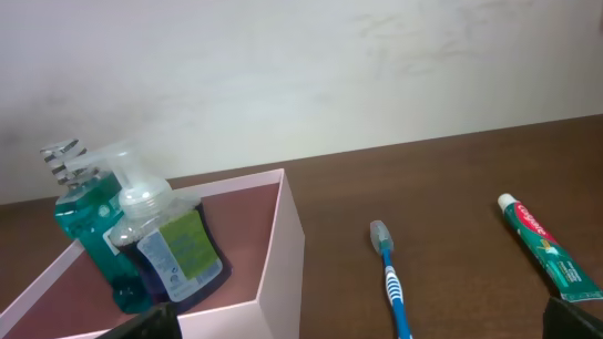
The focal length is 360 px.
What's the left-right separation from the fingertips to the blue bottle at (x=87, y=208), in cm? Format: JSON Use signs: + is right.
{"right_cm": -23.2}
Would the gripper have to move left or right to meet the blue toothbrush at (x=382, y=242)? Format: JSON
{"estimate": "right"}
From the fingertips, how far forward (along the gripper axis) is the blue bottle at (x=87, y=208), in cm? Format: JSON
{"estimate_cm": 20.3}
At what distance from the camera does the blue toothbrush at (x=382, y=242) appear, in cm? Format: JSON
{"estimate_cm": 36.8}
